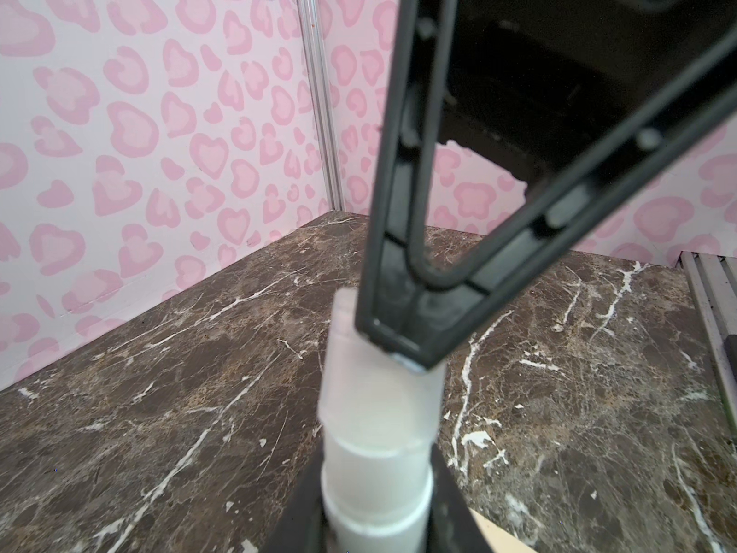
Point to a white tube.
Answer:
[375,420]

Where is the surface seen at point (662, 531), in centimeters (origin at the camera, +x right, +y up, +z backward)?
(20.5, -16.5, -21.1)

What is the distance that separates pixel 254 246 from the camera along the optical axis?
0.69 meters

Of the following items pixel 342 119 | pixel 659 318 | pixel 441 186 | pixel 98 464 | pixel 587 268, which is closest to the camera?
pixel 98 464

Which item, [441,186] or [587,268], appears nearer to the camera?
[587,268]

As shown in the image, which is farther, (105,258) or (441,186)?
(441,186)

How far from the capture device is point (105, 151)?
18.18 inches

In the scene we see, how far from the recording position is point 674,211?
1.593 feet

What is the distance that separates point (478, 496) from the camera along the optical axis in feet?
0.79

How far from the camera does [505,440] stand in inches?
10.79

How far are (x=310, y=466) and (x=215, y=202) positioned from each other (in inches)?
24.57

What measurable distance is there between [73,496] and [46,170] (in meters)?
0.38

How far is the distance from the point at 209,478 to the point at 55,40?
53.6 centimetres

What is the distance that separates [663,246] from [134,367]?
2.681 ft

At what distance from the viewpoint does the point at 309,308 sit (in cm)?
46.8

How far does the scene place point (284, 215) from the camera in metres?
0.74

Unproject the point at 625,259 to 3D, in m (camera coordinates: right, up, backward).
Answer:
(0.417, 0.026, -0.493)

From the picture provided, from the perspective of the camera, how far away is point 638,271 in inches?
18.15
